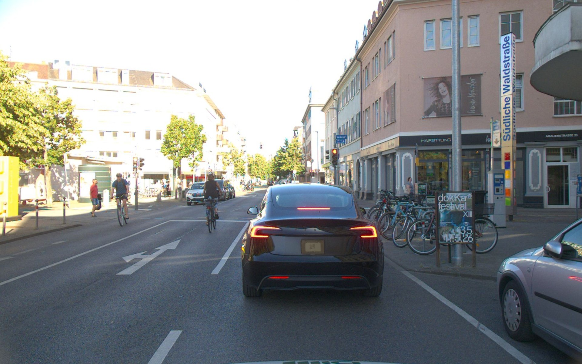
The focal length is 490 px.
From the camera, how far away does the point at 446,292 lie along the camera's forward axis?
6.66m

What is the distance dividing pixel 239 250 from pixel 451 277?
4.78 meters

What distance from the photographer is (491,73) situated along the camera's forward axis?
25925 millimetres

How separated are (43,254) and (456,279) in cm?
887

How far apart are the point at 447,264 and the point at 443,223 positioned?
0.76 meters

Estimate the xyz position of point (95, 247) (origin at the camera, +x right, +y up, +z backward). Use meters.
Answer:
(-4.80, -1.56, -11.72)

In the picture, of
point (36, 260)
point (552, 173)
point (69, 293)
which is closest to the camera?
point (69, 293)

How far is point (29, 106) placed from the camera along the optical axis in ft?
69.3

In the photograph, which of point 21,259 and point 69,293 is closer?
point 69,293

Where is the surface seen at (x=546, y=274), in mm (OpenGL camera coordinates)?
(2194, -795, -4277)

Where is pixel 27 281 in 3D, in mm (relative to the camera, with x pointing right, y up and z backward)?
(-4249, -1541, -7742)

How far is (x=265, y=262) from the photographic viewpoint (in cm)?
574

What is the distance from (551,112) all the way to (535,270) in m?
23.6

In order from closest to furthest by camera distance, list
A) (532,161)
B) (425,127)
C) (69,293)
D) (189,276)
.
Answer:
(69,293)
(189,276)
(532,161)
(425,127)

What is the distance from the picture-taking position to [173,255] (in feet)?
32.6

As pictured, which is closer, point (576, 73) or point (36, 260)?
point (36, 260)

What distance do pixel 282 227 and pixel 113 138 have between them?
79.6 meters

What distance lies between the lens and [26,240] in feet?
47.2

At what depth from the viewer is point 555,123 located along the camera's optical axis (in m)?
24.9

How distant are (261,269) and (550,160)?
80.2 feet

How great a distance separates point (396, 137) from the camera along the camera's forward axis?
92.2ft

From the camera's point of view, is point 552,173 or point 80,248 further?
point 552,173

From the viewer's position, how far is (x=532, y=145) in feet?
82.8
